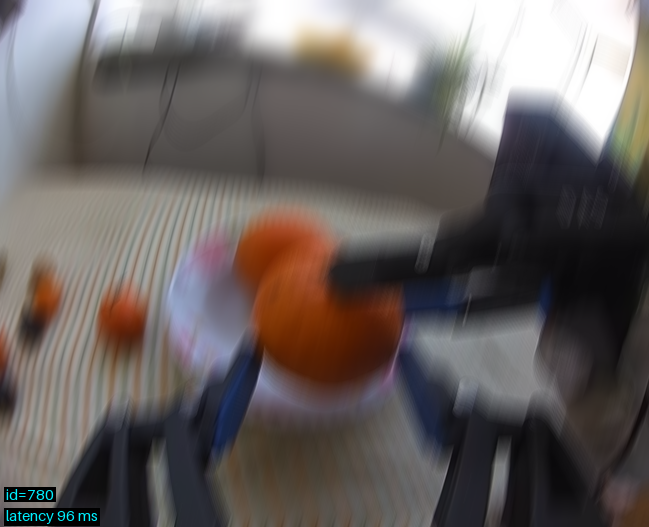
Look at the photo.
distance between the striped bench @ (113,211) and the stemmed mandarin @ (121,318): 17.0 cm
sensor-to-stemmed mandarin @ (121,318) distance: 13.2 cm
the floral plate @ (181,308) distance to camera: 15.1 cm
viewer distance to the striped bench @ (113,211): 22.8 cm
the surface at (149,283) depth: 18.8 cm
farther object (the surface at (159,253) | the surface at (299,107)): the surface at (299,107)
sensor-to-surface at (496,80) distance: 44.5 cm
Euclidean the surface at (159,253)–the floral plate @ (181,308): 9.5 cm
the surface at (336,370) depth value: 9.7 cm
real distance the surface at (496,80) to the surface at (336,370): 72.5 cm
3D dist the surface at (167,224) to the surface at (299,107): 34.0 cm
